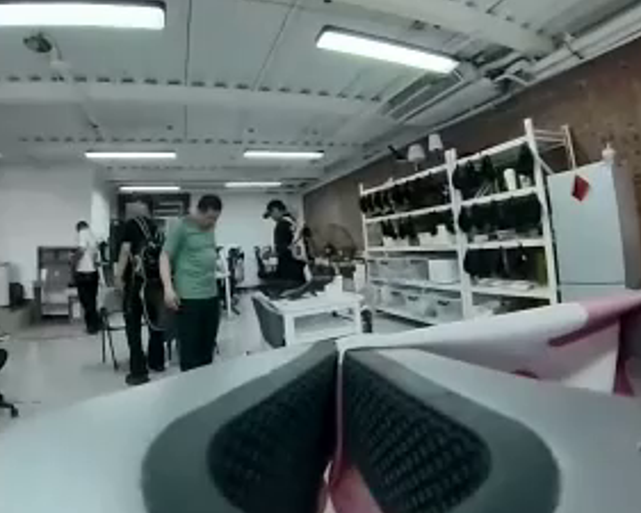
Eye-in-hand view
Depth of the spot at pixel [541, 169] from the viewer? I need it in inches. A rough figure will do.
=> ~98 inches.
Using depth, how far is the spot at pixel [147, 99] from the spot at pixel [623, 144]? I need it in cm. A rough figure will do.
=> ~441 centimetres.
